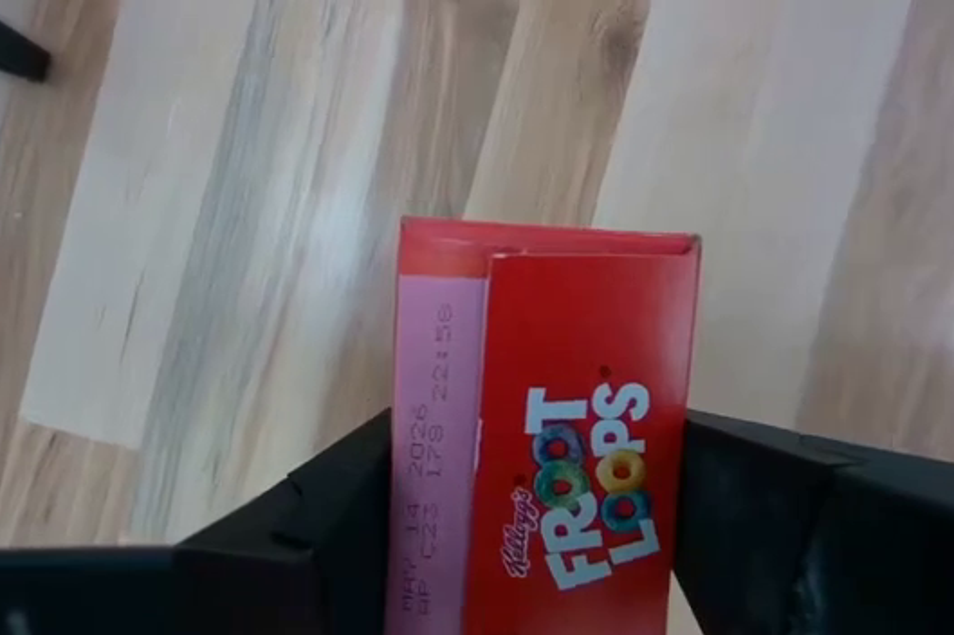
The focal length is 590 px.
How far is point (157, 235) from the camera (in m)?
0.214
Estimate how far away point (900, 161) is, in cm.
23.3
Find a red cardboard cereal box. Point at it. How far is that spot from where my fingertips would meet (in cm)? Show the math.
Where the fingertips would meet: at (518, 434), depth ≈ 11.0 cm
Red cardboard cereal box: at (590, 312), depth ≈ 8.6 cm
Ahead = object depth - fingertip depth = 8.6 - 11.0 = -2.4 cm
Right of the fingertips ≈ 0.8 cm
Down from the fingertips ≈ -2.2 cm
Total distance = √(ahead² + right² + down²) = √((-2.4)² + 0.8² + (-2.2)²) = 3.4 cm
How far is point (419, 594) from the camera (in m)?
0.083
